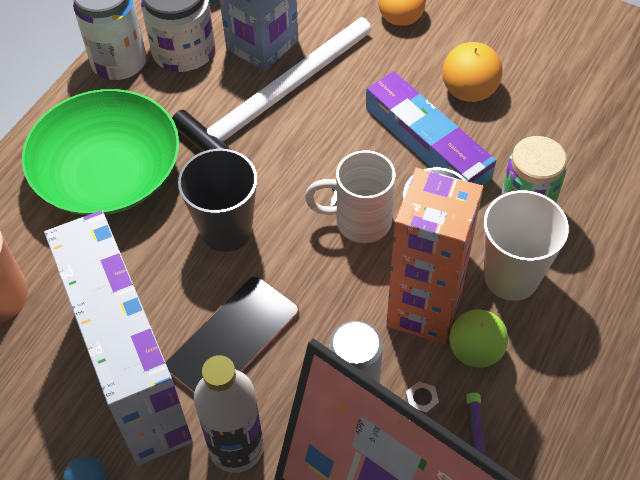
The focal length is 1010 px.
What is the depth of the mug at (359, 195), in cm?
125.6
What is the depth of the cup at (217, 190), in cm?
122.0
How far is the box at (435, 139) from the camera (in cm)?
132.4
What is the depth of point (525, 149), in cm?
115.4
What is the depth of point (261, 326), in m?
1.146
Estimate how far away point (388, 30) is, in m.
1.404
